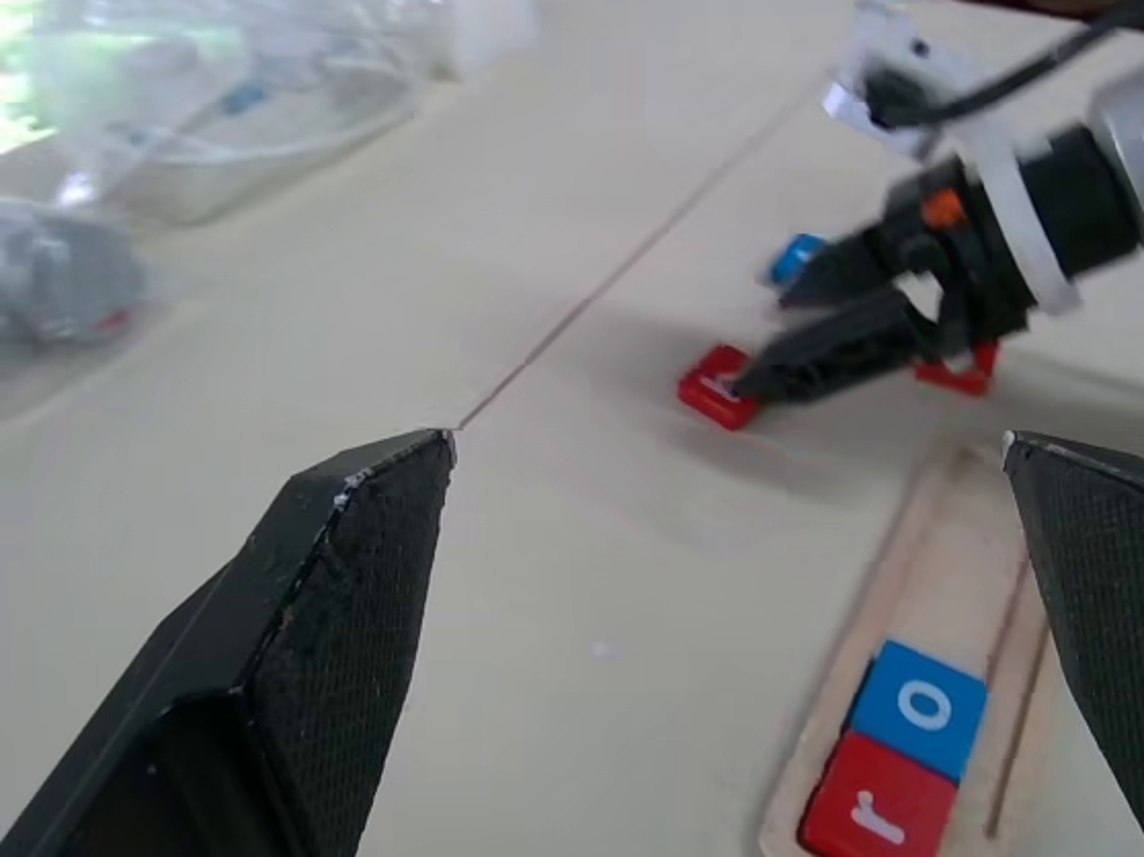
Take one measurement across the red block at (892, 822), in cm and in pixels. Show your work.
Actual span ≈ 3.1 cm
Edges: (820, 787), (938, 844)
Span in the image = √((938 − 820)² + (844 − 787)²) = 131 px
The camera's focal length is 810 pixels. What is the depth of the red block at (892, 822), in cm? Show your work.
Distance = focal length × actual span ÷ span in the image = 810 × 3.1 ÷ 131 = 19.2 cm
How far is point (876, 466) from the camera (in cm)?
29.3
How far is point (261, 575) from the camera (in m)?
0.064
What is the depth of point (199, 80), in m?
0.378
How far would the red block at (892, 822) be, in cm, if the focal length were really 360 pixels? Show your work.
Distance = focal length × actual span ÷ span in the image = 360 × 3.1 ÷ 131 = 8.5 cm
